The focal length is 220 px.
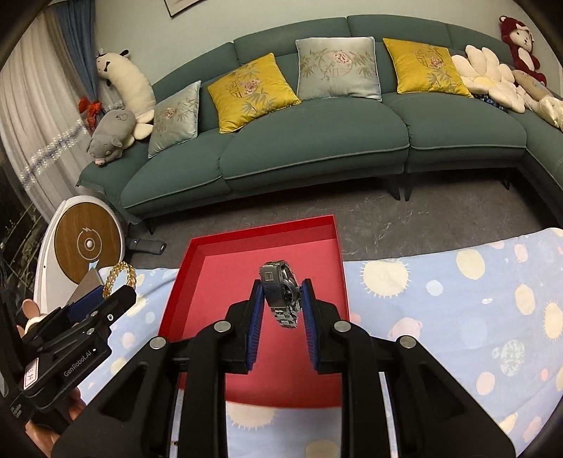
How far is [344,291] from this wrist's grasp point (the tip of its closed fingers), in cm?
10.9

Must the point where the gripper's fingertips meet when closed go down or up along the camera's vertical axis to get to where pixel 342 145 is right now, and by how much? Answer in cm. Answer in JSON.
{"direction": "up", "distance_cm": 30.6}

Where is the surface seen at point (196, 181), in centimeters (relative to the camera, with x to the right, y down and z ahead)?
(-34.8, -19.0, 82.1)

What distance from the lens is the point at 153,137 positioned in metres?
1.088

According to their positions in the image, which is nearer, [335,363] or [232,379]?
[335,363]

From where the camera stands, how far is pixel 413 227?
73.8 centimetres

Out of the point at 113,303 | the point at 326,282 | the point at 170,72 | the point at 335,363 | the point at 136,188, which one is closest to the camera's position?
the point at 335,363

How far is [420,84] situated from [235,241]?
1059 mm

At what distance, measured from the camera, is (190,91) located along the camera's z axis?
1.006 metres

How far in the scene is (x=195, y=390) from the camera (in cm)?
4.5

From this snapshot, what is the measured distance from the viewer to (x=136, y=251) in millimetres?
1183

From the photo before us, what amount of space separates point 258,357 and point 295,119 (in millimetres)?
802

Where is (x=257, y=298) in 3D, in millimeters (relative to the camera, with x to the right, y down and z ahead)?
(-12, 34, 100)

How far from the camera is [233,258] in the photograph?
1.162 feet

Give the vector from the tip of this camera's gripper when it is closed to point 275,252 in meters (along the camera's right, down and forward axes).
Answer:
(-0.011, 0.001, 0.210)

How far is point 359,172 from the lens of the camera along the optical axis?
0.735 metres

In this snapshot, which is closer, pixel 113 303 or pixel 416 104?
pixel 113 303

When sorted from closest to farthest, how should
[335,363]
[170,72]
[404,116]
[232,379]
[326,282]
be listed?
[335,363], [232,379], [326,282], [404,116], [170,72]

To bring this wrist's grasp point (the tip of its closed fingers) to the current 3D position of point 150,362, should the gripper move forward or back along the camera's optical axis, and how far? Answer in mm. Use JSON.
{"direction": "back", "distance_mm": 78}

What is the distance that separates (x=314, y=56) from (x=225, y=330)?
116.6cm

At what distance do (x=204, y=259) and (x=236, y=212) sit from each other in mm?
784

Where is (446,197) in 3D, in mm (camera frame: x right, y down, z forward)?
(754, -141, 773)

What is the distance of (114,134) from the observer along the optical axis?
876mm

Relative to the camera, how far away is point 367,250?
74.1 cm

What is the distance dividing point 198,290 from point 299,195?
0.825m

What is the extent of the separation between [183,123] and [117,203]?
1.956ft
